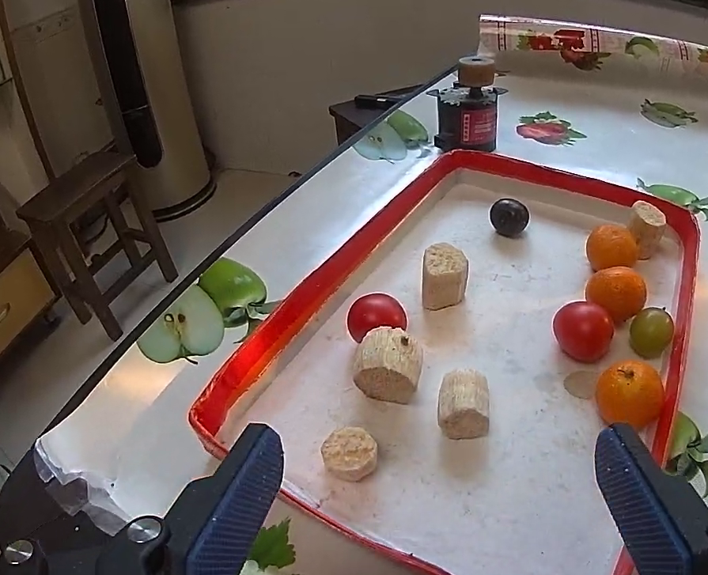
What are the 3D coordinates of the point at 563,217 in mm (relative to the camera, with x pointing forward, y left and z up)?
(346, -158, 55)

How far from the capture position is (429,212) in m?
0.371

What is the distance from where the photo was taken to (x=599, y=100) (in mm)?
536

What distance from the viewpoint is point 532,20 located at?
0.549m

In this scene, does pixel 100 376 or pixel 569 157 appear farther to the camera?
pixel 569 157

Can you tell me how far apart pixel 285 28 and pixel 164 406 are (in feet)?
5.616

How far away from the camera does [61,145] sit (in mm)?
1681

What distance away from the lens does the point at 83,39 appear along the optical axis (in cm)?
160.1

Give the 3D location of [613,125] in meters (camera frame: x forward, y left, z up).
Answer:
(0.475, -0.287, 0.188)

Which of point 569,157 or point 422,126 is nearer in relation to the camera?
point 569,157

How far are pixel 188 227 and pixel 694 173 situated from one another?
5.971ft

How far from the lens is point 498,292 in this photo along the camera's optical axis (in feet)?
0.964

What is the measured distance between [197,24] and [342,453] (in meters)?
2.055

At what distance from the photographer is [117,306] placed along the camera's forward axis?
5.150 feet

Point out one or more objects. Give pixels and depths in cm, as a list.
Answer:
- red-rimmed tray (241, 367): 24.6 cm
- tall air conditioner (133, 10): 144.8 cm
- wooden stool (85, 230): 185.0 cm
- green tomato (649, 331): 22.9 cm
- dark plum (509, 217): 32.3 cm

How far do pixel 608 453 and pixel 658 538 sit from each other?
0.032 m

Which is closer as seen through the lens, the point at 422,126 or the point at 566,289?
the point at 566,289

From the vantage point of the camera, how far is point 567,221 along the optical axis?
34.1 centimetres
